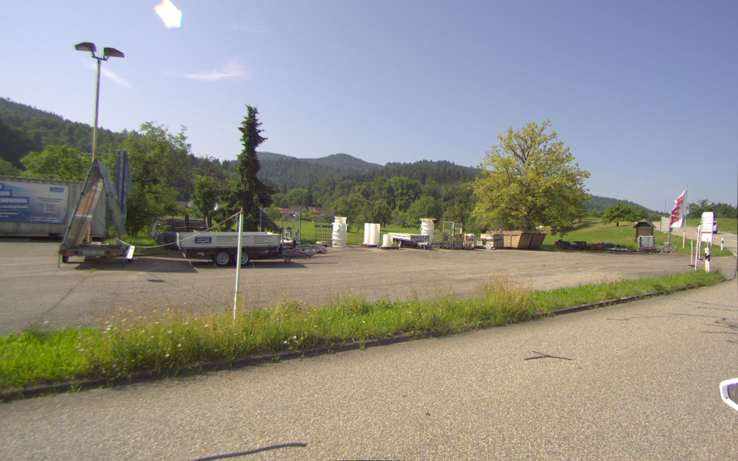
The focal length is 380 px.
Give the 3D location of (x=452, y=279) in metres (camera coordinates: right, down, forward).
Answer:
(2.45, 1.36, 11.50)

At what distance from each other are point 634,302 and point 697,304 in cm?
138

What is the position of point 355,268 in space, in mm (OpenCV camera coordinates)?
(-536, 1133, 12694)

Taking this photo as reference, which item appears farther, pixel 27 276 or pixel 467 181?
pixel 467 181

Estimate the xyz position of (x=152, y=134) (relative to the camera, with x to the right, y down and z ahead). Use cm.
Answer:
(-2111, -914, 3647)

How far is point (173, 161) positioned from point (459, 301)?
3437 centimetres

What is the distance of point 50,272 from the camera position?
8900 millimetres

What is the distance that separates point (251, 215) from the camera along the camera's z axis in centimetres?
2363

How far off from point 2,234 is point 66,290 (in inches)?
624

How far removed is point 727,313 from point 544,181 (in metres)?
22.9

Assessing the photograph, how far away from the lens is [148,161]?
34.7 m

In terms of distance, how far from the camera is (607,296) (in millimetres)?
9158

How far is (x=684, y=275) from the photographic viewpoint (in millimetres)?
12517

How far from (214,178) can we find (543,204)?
27711 mm

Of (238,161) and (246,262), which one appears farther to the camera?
(238,161)

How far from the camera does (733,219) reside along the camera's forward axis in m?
79.8

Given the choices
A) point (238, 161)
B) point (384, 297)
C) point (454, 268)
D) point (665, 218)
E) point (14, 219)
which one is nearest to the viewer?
point (384, 297)

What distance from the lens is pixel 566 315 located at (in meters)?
7.38

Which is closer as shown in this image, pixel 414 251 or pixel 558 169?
pixel 414 251

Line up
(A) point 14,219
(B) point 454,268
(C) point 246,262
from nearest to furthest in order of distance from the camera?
(C) point 246,262 < (B) point 454,268 < (A) point 14,219

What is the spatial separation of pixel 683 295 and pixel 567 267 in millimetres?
6354

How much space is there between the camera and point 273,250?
13492 millimetres

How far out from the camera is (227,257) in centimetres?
1231
